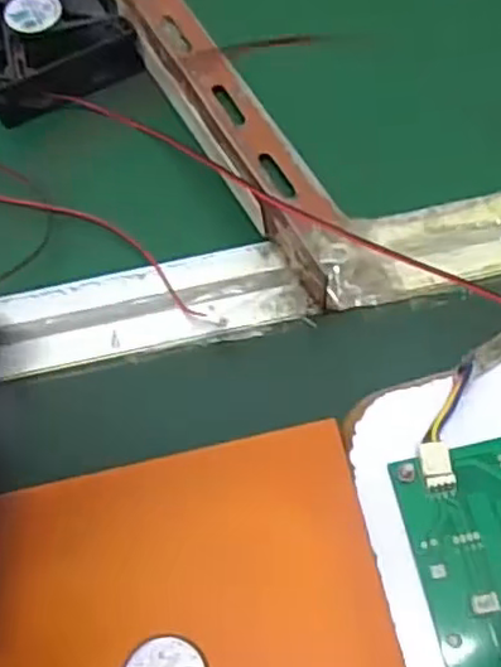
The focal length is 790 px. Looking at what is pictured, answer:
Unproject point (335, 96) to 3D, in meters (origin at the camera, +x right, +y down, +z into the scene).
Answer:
(0.060, -0.166, 0.569)

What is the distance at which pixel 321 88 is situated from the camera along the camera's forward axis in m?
0.56

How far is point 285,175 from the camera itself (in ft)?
1.27

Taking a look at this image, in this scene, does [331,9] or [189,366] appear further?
[331,9]

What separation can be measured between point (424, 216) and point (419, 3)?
0.25 meters

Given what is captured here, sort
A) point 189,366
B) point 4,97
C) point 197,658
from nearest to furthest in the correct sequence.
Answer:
point 197,658 → point 189,366 → point 4,97

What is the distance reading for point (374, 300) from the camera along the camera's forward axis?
35.1 centimetres

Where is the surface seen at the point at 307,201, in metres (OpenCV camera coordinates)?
(0.027, -0.062, 0.379)

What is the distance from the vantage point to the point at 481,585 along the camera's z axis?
0.892ft

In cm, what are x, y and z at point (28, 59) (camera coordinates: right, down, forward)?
(-11.0, -13.5, 41.1)

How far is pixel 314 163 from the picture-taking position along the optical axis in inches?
22.77

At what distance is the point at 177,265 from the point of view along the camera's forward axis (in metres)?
0.37

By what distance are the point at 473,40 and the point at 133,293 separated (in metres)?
0.34

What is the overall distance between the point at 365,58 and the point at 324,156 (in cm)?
7.1

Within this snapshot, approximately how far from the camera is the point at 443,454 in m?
0.29

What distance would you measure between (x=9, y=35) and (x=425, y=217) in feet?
0.74

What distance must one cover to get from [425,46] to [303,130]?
10.3 cm

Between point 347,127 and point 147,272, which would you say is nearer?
point 147,272

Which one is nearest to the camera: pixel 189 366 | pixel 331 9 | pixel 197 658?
pixel 197 658

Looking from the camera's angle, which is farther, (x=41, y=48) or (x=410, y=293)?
(x=41, y=48)

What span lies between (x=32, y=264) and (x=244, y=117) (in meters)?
0.13

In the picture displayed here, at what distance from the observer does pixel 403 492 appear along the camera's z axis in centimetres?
28.8

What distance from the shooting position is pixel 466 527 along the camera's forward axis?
11.05 inches
